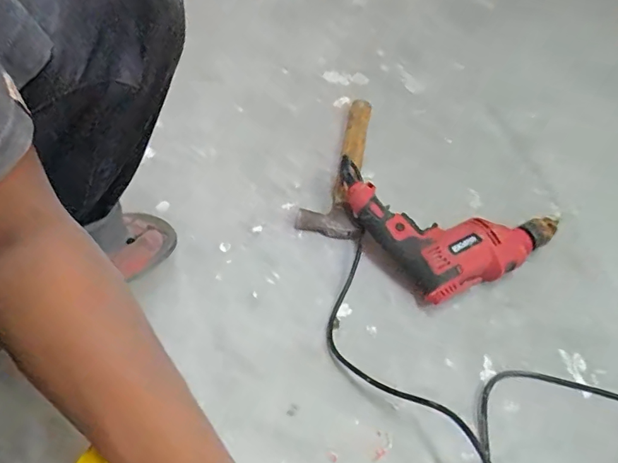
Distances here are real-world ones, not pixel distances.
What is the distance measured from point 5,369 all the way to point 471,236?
0.581 m

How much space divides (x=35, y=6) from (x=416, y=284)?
48.8 centimetres

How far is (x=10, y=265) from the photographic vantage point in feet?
0.875

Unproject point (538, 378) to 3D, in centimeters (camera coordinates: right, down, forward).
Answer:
(28.3, 18.1, 56.0)

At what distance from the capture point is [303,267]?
62.1 centimetres

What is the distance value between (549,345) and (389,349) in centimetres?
20.4

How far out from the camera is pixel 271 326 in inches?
22.93

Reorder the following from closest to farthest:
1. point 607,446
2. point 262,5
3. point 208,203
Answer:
point 607,446, point 208,203, point 262,5

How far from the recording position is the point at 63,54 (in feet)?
0.932

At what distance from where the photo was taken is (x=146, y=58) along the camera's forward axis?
0.315 meters

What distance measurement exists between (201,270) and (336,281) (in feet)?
0.599

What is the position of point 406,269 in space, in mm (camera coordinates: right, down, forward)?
(128, 50, 600)

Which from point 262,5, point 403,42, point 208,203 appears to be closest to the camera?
point 208,203

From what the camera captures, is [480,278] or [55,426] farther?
[480,278]

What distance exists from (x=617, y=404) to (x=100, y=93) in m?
0.638

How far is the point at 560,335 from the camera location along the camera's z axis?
0.584 metres

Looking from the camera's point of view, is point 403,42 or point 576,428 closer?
point 576,428

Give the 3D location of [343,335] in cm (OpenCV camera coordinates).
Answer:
(4.4, 13.3, 58.4)

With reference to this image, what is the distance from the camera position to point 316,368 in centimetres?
55.3

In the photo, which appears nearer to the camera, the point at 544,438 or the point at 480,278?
the point at 544,438

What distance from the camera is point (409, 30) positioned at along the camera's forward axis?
2.857ft

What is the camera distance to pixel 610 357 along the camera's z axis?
58.1 centimetres

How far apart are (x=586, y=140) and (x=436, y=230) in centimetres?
72.2
